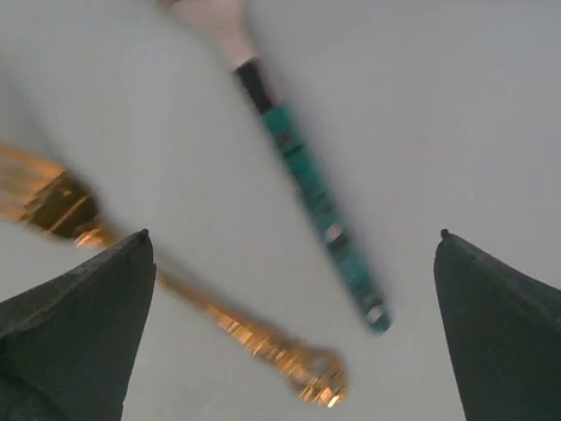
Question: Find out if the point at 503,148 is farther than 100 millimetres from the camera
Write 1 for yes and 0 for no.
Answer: 1

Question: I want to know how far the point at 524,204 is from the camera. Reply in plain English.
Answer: 245 millimetres.

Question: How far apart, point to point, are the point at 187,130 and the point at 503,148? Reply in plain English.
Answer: The distance is about 142 millimetres.

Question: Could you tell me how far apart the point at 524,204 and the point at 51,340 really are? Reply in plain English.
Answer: ~222 millimetres

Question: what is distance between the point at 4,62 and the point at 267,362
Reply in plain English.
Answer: About 164 millimetres, straight-line.

